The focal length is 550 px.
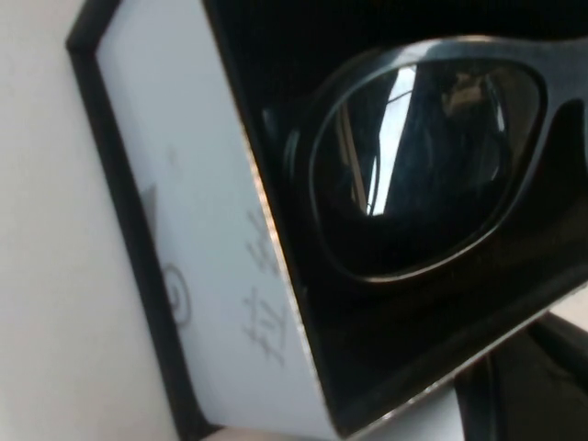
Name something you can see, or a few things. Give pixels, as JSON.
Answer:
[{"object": "glasses", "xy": [424, 165]}]

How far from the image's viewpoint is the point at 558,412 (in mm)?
74

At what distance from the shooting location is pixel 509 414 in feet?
0.24
